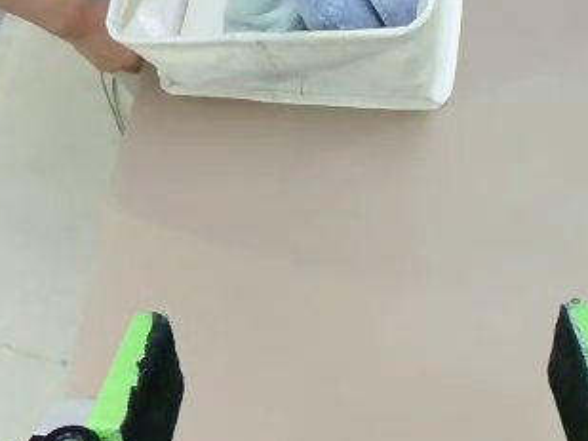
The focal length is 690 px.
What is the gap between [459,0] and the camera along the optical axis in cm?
60.2

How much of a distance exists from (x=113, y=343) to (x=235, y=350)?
11.8cm

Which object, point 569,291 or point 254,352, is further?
point 254,352

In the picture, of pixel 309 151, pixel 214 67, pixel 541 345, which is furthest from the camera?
pixel 309 151

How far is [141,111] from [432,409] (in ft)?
1.28

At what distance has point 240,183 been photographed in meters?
0.62

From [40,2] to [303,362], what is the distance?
456 mm

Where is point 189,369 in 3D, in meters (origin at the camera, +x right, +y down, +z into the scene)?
(-0.093, 0.133, 0.598)

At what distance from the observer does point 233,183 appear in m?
0.62

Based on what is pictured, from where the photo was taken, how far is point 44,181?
170.0 centimetres

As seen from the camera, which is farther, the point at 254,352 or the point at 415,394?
the point at 254,352

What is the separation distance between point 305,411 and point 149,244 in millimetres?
208

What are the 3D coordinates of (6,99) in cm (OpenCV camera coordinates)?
(-80.6, -31.8, 179.5)

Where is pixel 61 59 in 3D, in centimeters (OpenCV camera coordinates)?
(-63.8, -42.3, 177.2)

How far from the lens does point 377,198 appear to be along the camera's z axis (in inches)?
23.26

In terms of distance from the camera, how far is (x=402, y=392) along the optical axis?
1.811 feet

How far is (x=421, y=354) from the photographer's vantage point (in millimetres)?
555

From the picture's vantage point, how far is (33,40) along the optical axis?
1813 mm

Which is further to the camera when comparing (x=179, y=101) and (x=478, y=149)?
(x=179, y=101)

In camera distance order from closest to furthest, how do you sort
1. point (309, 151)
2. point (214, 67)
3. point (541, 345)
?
point (541, 345) < point (214, 67) < point (309, 151)

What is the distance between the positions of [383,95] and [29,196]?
4.467 ft

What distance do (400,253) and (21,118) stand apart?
58.15 inches

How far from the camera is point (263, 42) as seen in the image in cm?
51.5
